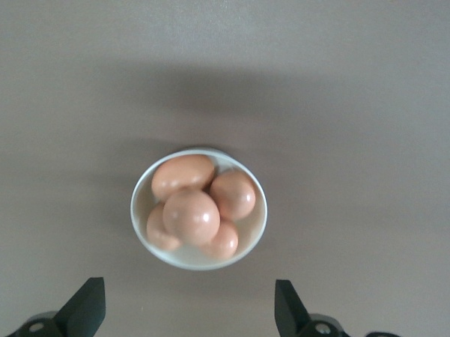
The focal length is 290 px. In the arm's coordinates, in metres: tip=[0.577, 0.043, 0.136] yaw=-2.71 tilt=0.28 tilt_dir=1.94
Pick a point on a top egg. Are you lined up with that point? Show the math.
Top egg: pixel (191, 216)
Going straight down, the gripper lands at: (198, 222)
Error right in the image ≈ -0.005 m
Error up in the image ≈ 0.006 m
Image right, in the arm's axes = (cos(yaw), sin(yaw)) = (cos(-2.71), sin(-2.71)) = (-0.908, -0.418)
Image up, in the arm's axes = (-sin(yaw), cos(yaw)) = (0.418, -0.908)
Move = error right × image right + error up × image up = -0.005 × (-0.908, -0.418) + 0.006 × (0.418, -0.908) = (0.007, -0.003) m
New position = tip + move = (0.577, 0.043) + (0.007, -0.003) = (0.584, 0.040) m
Length of the move = √(0.007² + (-0.003)²) = 0.008 m
Lined up (within 0.02 m)? 0.008 < 0.02, so yes
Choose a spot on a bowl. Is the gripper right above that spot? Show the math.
Bowl: pixel (196, 263)
Going straight down, the gripper lands at: (198, 222)
Error right in the image ≈ -0.005 m
Error up in the image ≈ -0.061 m
Image right, in the arm's axes = (cos(yaw), sin(yaw)) = (cos(-2.71), sin(-2.71)) = (-0.908, -0.418)
Image up, in the arm's axes = (-sin(yaw), cos(yaw)) = (0.418, -0.908)
Move = error right × image right + error up × image up = -0.005 × (-0.908, -0.418) + (-0.061) × (0.418, -0.908) = (-0.021, 0.057) m
New position = tip + move = (0.577, 0.043) + (-0.021, 0.057) = (0.556, 0.100) m
Length of the move = √((-0.021)² + 0.057²) = 0.061 m
Lined up (within 0.02 m)? 0.061 ≥ 0.02, so no
